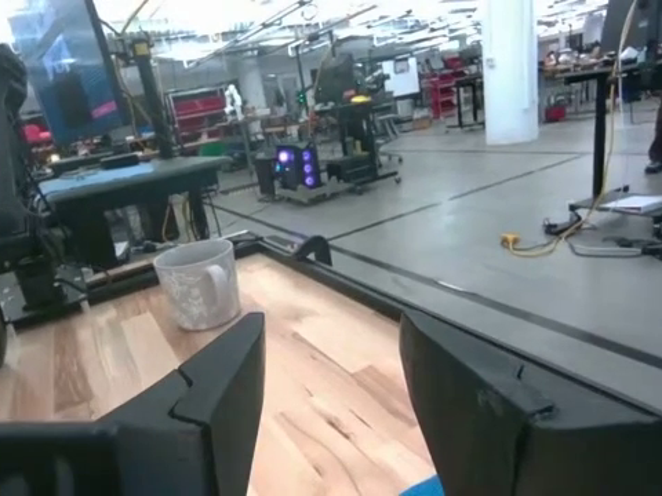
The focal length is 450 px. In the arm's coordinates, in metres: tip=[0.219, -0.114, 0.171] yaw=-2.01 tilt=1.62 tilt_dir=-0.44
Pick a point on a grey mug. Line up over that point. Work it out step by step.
Grey mug: pixel (197, 281)
Going straight down, the gripper lands: below the image
Offset right in the image ≈ -0.137 m
Offset up in the image ≈ 0.403 m
Image right, in the arm's axes = (cos(yaw), sin(yaw)) = (cos(-2.01), sin(-2.01)) = (-0.425, -0.905)
Image up, in the arm's axes = (-sin(yaw), cos(yaw)) = (0.905, -0.425)
Move = offset right × image right + offset up × image up = -0.137 × (-0.425, -0.905) + 0.403 × (0.905, -0.425) = (0.423, -0.047) m
New position = tip + move = (0.219, -0.114) + (0.423, -0.047) = (0.642, -0.161) m
Length of the move = √(0.423² + (-0.047)²) = 0.426 m
Lined up already (within 0.02 m)? 0.426 ≥ 0.02, so no
